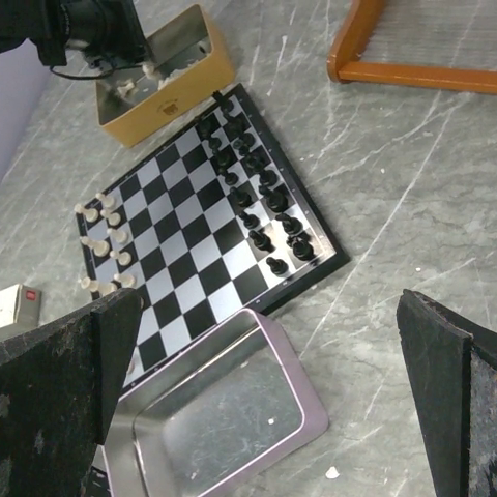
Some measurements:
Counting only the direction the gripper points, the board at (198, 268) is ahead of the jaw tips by 20.6 cm.
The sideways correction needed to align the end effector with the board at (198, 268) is 8.6 cm left.
